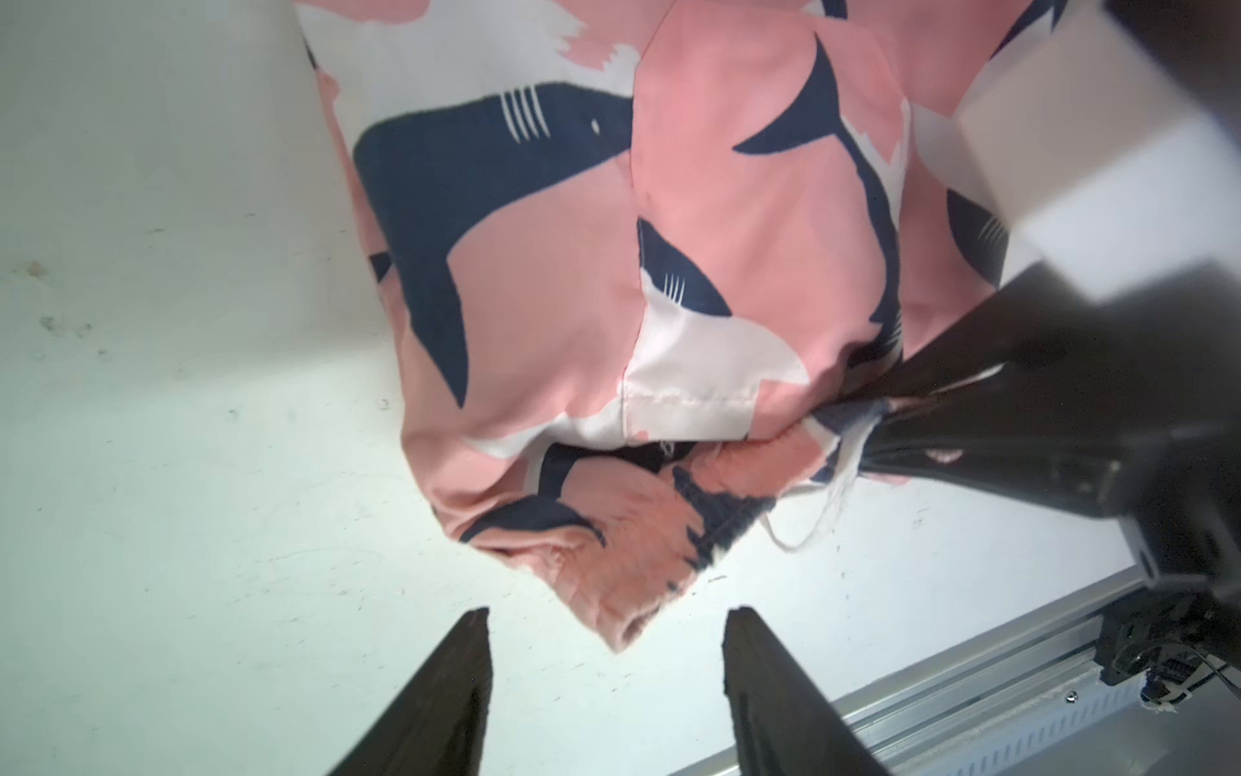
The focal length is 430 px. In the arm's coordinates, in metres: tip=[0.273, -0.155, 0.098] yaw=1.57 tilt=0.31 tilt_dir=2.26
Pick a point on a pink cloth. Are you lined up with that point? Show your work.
Pink cloth: pixel (669, 205)
Spot straight below the gripper: (563, 452)
Gap right in the picture ≈ 0.030 m
Gap up in the picture ≈ 0.087 m
Picture right, in the arm's axes = (cos(yaw), sin(yaw)) = (cos(1.57), sin(1.57)) = (0.001, 1.000)
Picture up, in the arm's axes = (-sin(yaw), cos(yaw)) = (-1.000, 0.001)
Move = gap right × picture right + gap up × picture up = 0.030 × (0.001, 1.000) + 0.087 × (-1.000, 0.001) = (-0.087, 0.030) m
New position = tip + move = (0.273, -0.155) + (-0.087, 0.030) = (0.186, -0.125) m
Length of the move = √((-0.087)² + 0.030²) = 0.092 m
Lined up (within 0.02 m)? 0.092 ≥ 0.02, so no
